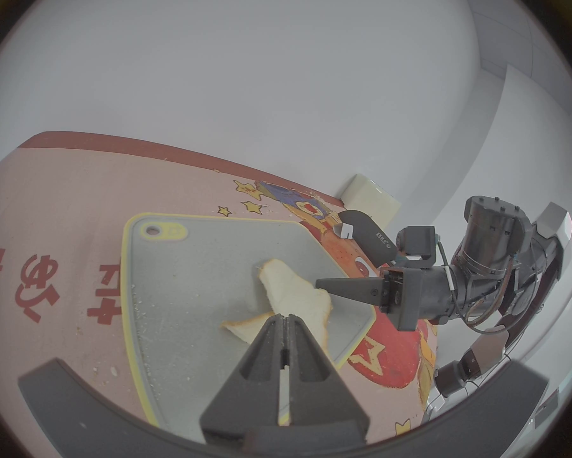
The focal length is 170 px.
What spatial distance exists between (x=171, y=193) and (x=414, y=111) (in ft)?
3.508

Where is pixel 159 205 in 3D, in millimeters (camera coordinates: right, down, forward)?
(-146, -28, 161)

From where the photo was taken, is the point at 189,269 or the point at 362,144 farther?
the point at 362,144

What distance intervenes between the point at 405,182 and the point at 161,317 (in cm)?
138.4

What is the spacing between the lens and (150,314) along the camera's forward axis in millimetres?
80

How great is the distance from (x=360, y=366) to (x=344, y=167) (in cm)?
67.8

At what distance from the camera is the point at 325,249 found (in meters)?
0.287

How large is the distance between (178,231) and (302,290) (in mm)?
131

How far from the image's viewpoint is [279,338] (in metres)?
0.064

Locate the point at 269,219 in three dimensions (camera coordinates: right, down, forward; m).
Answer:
(-0.027, -0.016, 0.269)

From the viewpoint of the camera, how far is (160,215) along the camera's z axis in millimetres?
147

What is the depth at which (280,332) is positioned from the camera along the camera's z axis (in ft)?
0.223

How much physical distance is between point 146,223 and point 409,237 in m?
0.259

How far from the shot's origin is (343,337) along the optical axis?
0.144 meters

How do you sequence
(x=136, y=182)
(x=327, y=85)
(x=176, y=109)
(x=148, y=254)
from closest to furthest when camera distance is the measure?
(x=148, y=254), (x=136, y=182), (x=176, y=109), (x=327, y=85)

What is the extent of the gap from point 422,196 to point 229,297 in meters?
1.610

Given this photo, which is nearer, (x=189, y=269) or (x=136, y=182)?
(x=189, y=269)

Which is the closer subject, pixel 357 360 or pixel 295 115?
pixel 357 360

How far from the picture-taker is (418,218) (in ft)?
3.772

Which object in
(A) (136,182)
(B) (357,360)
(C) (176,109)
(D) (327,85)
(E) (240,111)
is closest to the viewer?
(B) (357,360)

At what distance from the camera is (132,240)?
10.8cm

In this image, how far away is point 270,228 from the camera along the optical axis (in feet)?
0.794

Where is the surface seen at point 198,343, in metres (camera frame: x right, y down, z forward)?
(-0.056, 0.073, 0.084)
